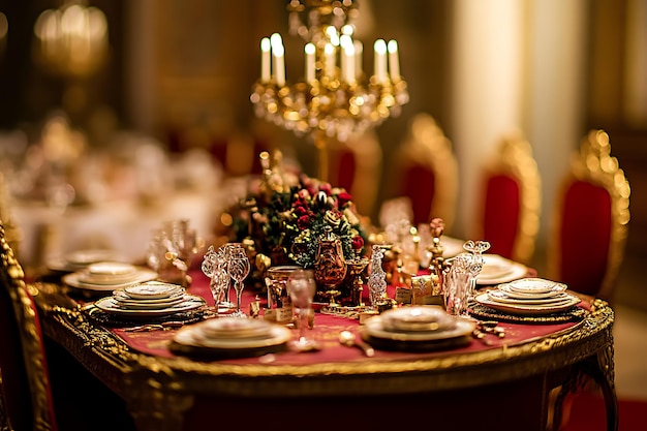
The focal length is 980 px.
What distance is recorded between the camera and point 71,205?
5422 millimetres

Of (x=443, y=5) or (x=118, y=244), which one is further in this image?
(x=443, y=5)

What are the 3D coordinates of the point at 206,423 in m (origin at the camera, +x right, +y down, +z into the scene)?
(-0.28, 0.49, 2.32)

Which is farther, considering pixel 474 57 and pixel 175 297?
pixel 474 57

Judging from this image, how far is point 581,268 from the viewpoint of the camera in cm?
390

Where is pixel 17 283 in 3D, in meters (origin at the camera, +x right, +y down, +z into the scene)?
(-0.79, 0.18, 2.52)

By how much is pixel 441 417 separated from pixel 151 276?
4.13 feet

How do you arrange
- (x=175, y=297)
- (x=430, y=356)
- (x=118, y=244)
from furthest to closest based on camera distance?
(x=118, y=244), (x=175, y=297), (x=430, y=356)

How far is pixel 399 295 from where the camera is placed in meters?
2.90

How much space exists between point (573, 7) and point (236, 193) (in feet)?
16.0

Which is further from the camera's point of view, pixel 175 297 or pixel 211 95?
pixel 211 95

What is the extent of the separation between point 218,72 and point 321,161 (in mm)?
6481

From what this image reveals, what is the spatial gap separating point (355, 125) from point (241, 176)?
4028 mm

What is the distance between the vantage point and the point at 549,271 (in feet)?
13.5

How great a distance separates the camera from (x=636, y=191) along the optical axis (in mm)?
7262

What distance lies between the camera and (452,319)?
247 cm

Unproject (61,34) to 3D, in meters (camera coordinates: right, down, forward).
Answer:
(-2.32, -1.60, 8.65)

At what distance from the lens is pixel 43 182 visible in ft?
18.7

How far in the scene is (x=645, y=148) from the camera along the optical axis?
7.16 meters

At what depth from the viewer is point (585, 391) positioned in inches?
140

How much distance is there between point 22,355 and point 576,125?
19.8 feet

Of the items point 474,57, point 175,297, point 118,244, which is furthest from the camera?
point 474,57

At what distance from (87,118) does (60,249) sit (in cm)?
557
